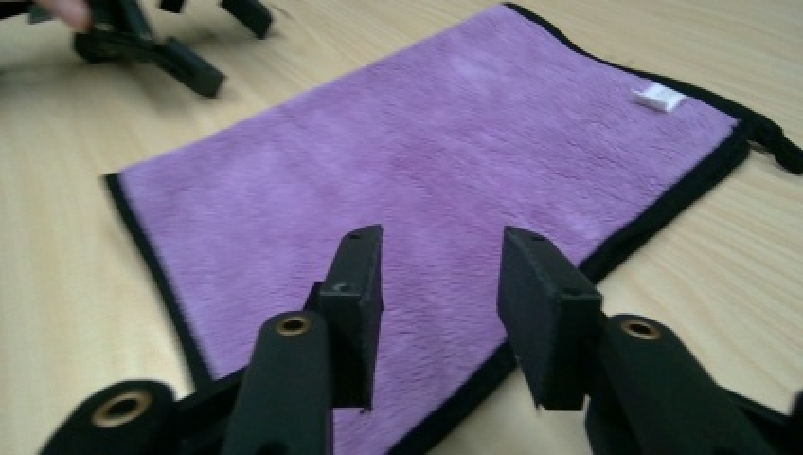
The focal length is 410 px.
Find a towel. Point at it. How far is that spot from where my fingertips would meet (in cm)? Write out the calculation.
Where the fingertips would meet: pixel (433, 251), depth ≈ 11.2 cm
Towel: pixel (427, 162), depth ≈ 22.8 cm
Forward = object depth − fingertip depth = 22.8 − 11.2 = 11.6 cm
Right of the fingertips ≈ 0.6 cm
Down from the fingertips ≈ -4.3 cm
Distance = √(forward² + right² + down²) = √(11.6² + 0.6² + (-4.3)²) = 12.4 cm
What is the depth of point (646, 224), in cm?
19.3
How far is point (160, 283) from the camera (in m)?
0.190
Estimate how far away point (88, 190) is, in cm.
23.4
